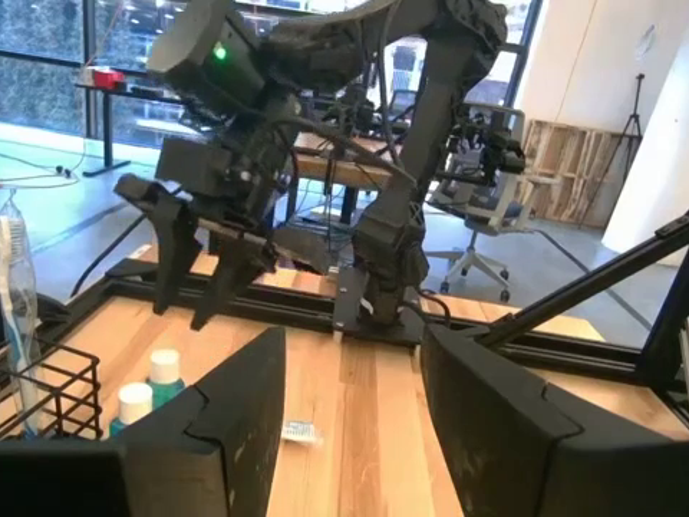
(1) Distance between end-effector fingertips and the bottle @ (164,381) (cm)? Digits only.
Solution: 29.8
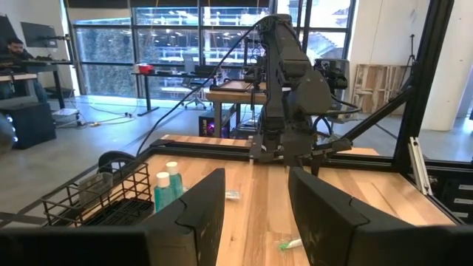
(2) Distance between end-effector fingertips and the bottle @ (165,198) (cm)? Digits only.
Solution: 37.4
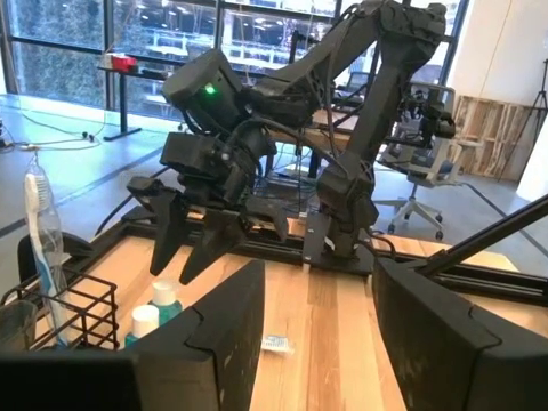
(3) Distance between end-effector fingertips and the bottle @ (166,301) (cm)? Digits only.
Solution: 29.7
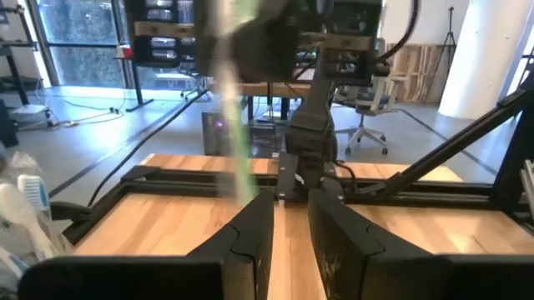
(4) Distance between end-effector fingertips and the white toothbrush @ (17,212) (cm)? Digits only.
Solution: 19.9
